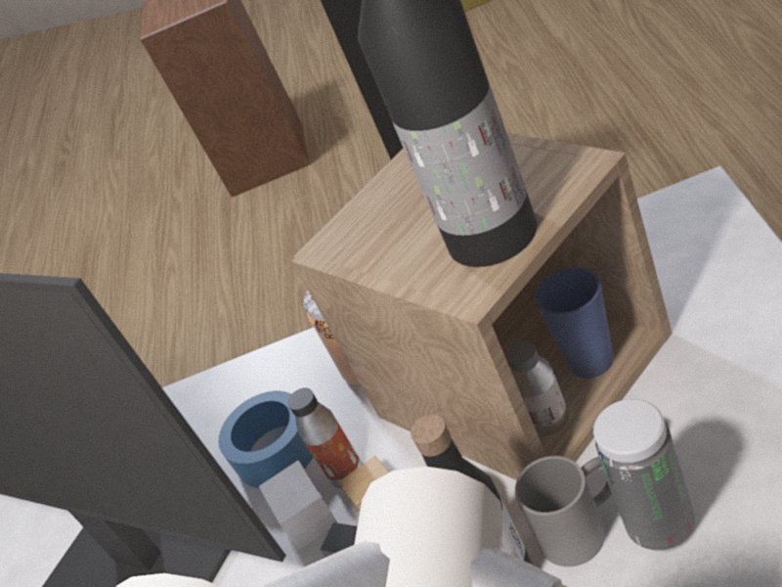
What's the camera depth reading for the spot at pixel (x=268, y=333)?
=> 261.0 centimetres, roughly.
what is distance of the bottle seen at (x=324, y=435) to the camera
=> Around 109.7 centimetres.
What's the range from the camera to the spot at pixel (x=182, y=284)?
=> Approximately 291.2 centimetres.
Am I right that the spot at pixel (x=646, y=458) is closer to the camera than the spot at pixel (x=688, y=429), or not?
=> yes
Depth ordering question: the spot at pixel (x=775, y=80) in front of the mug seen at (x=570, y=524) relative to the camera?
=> no
